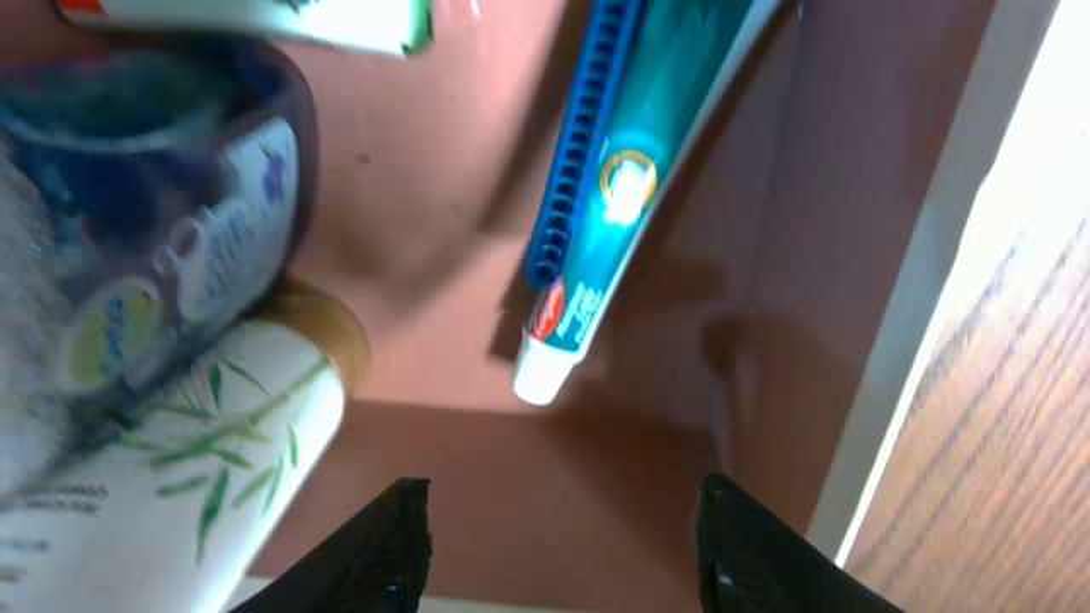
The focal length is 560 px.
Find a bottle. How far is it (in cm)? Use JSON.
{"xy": [133, 537], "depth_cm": 10.7}
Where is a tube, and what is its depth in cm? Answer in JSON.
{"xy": [699, 34], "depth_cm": 12.7}
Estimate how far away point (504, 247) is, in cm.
18.1
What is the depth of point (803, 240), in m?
0.131
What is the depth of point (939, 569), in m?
0.232
